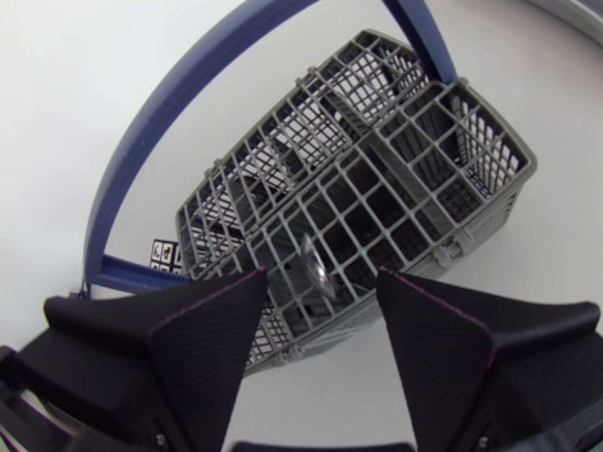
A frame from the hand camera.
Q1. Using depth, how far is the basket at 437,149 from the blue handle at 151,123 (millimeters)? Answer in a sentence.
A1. The direct distance between the basket at 437,149 and the blue handle at 151,123 works out to 133 mm.

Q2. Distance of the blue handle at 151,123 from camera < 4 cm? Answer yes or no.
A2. no

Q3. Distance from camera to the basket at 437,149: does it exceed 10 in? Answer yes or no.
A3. no

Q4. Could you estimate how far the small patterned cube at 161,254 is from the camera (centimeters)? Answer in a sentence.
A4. The depth of the small patterned cube at 161,254 is 34.5 cm.

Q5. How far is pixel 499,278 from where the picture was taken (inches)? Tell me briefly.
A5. The distance between the lens and pixel 499,278 is 7.4 in.

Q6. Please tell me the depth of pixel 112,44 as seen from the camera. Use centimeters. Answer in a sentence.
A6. Relative to the camera, pixel 112,44 sits at a depth of 37.5 cm.

